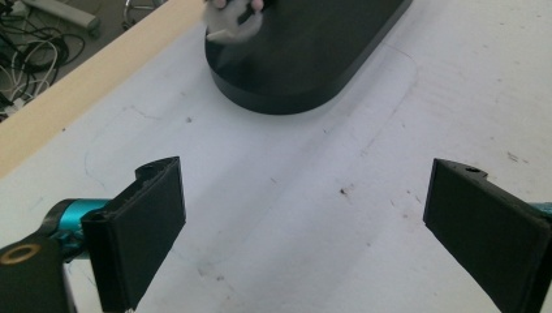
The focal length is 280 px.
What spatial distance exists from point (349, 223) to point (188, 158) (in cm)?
14.7

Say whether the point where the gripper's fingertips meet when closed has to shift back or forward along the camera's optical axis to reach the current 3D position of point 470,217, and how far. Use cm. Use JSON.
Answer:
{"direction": "back", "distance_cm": 3.4}

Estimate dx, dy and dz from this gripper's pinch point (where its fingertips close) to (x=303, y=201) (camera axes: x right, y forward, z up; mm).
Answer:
(13, 113, -28)

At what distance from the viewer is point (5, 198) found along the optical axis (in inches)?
9.56

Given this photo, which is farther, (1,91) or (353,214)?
(1,91)

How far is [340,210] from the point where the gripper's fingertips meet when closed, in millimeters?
121

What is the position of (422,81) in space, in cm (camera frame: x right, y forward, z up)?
(14.2, 27.4, 7.3)

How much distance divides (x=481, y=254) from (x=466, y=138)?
0.206 metres

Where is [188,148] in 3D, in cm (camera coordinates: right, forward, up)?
(-7.9, 25.5, 0.8)

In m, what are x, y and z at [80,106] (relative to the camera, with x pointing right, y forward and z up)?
(-0.214, 0.306, 0.055)

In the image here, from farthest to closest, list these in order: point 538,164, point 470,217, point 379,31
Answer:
point 379,31 → point 538,164 → point 470,217

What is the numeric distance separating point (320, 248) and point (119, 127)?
0.216 m

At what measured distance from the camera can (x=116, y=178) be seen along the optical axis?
246 millimetres

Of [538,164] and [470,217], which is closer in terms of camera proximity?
[470,217]

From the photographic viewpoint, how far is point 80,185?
0.802 feet

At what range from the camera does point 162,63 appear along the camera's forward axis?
303mm

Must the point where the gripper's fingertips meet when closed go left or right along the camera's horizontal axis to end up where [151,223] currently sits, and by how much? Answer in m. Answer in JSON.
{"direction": "left", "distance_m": 0.044}

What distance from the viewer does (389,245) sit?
209 mm

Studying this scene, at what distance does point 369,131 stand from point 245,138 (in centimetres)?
11.1

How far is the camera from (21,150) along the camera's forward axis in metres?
0.284

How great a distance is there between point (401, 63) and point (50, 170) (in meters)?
0.349

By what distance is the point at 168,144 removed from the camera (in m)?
0.258

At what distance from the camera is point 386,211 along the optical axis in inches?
8.65

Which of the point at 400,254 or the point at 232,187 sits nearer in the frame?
the point at 400,254

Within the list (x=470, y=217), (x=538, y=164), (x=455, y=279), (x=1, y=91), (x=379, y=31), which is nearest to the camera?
(x=470, y=217)

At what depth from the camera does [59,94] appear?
1.035ft

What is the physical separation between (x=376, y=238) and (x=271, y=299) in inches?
3.51
